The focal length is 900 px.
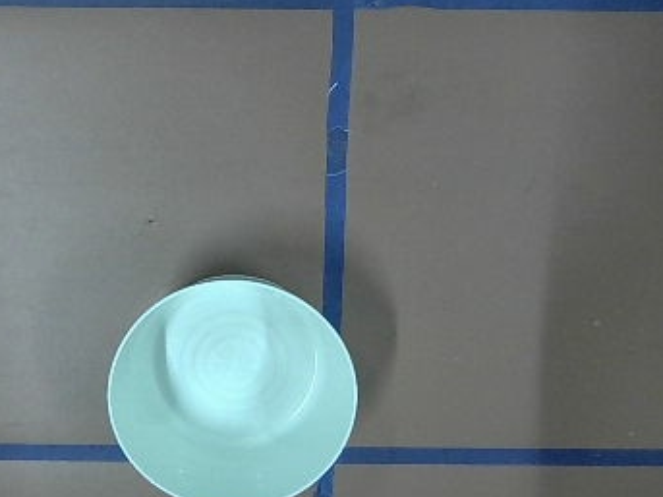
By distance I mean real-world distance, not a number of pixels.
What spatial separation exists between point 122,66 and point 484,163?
182 millimetres

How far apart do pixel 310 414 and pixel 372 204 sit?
0.114 m

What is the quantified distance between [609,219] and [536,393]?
0.099 m

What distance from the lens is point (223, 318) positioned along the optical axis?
459 millimetres

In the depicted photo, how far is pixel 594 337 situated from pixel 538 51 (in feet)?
0.496

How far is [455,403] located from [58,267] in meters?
0.218

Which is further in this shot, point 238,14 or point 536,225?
point 536,225

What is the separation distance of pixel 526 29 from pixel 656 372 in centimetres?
19.3

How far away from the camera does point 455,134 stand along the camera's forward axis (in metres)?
0.444

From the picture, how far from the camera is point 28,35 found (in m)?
0.415

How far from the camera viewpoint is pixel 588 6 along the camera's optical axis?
1.419 feet

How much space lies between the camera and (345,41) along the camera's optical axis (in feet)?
1.403

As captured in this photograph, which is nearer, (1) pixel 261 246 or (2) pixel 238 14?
(2) pixel 238 14

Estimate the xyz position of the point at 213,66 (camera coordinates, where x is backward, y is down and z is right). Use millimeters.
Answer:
(-426, -87, -56)

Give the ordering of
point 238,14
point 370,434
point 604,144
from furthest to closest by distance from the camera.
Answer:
1. point 370,434
2. point 604,144
3. point 238,14

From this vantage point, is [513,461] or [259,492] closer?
[259,492]

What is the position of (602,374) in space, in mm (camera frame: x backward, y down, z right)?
(-485, 66, 141)

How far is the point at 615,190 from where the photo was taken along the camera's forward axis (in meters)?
0.458

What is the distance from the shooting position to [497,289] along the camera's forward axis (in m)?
0.468

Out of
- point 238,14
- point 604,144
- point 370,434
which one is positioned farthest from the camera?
point 370,434

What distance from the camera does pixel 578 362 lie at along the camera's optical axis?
0.482m

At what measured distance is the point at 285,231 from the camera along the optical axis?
0.451 meters

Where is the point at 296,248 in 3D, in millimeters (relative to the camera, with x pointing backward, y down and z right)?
(-454, 0, -18)
